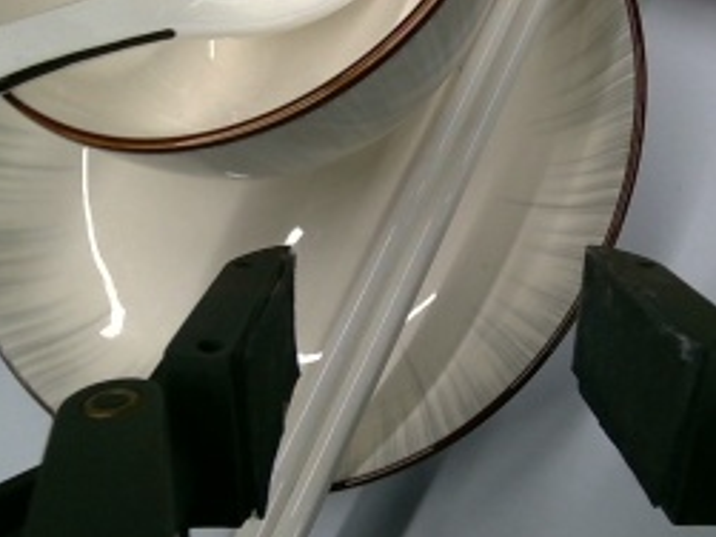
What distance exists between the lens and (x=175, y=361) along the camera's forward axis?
7.6 cm

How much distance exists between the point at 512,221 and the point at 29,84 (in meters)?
0.108

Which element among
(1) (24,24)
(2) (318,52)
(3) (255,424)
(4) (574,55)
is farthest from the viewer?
(2) (318,52)

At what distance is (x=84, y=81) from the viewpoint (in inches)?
5.59

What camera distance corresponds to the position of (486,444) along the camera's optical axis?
0.157m

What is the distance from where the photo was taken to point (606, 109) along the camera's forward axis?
0.439ft

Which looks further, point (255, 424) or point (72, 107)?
point (72, 107)

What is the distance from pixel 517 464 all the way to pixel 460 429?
1.38 inches

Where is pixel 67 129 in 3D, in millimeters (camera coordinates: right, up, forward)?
(-51, 24, 114)

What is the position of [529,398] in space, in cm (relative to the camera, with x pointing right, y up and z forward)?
(4.4, -3.3, 15.5)

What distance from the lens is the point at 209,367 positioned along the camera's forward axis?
0.245 ft

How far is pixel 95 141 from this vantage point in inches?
4.39

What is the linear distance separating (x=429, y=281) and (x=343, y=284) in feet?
0.076

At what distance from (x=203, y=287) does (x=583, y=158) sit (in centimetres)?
10.7

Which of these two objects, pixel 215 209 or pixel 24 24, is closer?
pixel 24 24

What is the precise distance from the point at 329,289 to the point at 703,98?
0.351ft

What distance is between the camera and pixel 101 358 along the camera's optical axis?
0.175 m

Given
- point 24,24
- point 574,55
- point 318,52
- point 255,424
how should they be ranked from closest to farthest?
point 255,424 < point 24,24 < point 574,55 < point 318,52

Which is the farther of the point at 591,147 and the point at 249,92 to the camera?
the point at 249,92

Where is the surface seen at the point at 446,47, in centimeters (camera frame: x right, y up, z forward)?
(1.6, 3.9, 11.0)

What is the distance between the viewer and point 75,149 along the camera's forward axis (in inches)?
7.62

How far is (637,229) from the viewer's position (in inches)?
5.99

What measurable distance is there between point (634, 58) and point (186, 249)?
12.6cm
